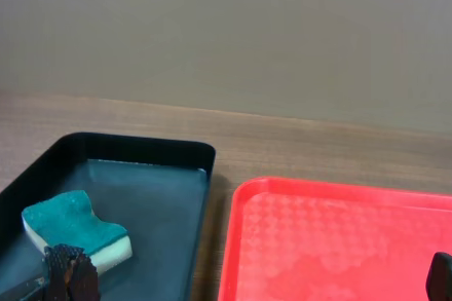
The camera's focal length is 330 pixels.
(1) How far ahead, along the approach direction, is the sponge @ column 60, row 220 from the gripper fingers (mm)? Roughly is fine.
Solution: Along the gripper's pointing direction, the sponge @ column 60, row 220 lies ahead of the fingertips by 159 mm.
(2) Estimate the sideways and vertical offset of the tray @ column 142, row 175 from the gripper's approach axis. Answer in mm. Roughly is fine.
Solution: The in-plane displacement from the gripper axis to the tray @ column 142, row 175 amounts to 146 mm left and 129 mm down.
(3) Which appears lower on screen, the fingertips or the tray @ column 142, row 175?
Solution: The fingertips are lower in the picture.
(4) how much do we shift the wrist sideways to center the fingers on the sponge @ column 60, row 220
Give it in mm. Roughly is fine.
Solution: The lateral move that lines the hand up with the sponge @ column 60, row 220 is 174 mm left.
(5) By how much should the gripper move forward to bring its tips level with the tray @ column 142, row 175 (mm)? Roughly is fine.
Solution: The forward distance from the fingertips along the approach axis to the tray @ column 142, row 175 is 280 mm.
